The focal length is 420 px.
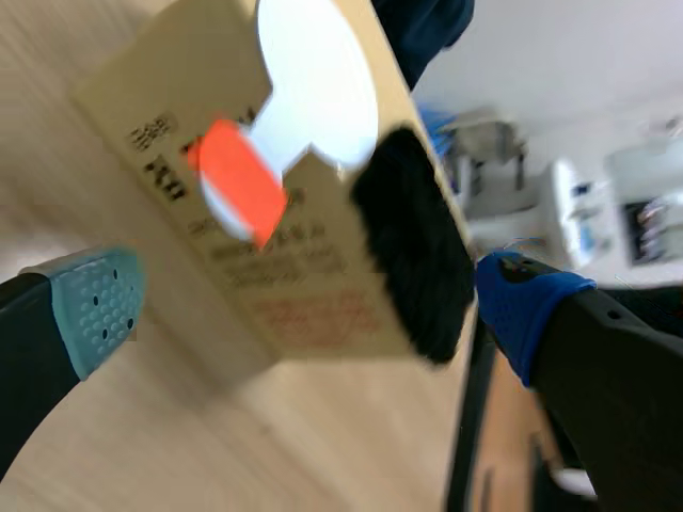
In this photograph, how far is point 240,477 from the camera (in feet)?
0.704

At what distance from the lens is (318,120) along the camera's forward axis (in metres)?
0.142

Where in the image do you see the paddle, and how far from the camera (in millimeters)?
(315, 75), 145 millimeters

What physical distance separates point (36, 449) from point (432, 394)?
341 millimetres

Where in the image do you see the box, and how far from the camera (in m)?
(311, 289), 0.194 m

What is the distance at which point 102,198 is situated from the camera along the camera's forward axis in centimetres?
18.0

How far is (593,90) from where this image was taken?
1.843 metres

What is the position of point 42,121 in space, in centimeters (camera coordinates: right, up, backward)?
(-12.2, 5.3, -16.5)

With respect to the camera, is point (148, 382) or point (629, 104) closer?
point (148, 382)

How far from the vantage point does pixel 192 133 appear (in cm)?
16.1

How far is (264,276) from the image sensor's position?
0.202 meters

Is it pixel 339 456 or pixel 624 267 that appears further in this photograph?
pixel 624 267

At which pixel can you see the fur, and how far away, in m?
(416, 245), 0.176 m

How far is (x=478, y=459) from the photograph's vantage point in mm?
500

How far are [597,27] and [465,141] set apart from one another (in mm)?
786

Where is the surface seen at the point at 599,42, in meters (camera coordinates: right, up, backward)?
(0.924, 0.779, -1.515)

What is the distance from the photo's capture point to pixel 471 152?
224.6 cm

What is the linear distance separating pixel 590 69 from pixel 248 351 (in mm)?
1972

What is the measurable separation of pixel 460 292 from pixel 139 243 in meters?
0.153

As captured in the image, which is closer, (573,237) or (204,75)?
(204,75)
